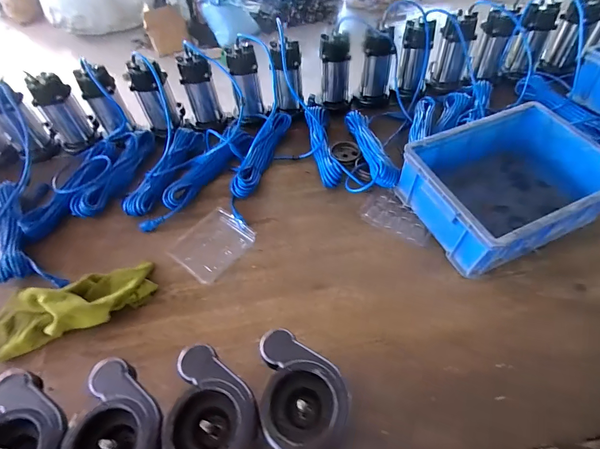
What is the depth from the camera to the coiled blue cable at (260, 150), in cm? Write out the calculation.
Opposite edges: (283, 112), (236, 197)
True size across the line of sight ≈ 28.3 cm
Size in the image = √((283 − 236)² + (197 − 112)²) = 97 px
Focal length ≈ 350 px
Depth = focal length × true size ÷ size in the image = 350 × 28.3 ÷ 97 = 102.1 cm
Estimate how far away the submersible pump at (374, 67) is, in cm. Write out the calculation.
Opposite edges: (381, 29), (370, 107)
True size across the line of sight ≈ 25.7 cm
Size in the image = √((381 − 370)² + (107 − 29)²) = 79 px
Depth = focal length × true size ÷ size in the image = 350 × 25.7 ÷ 79 = 113.9 cm
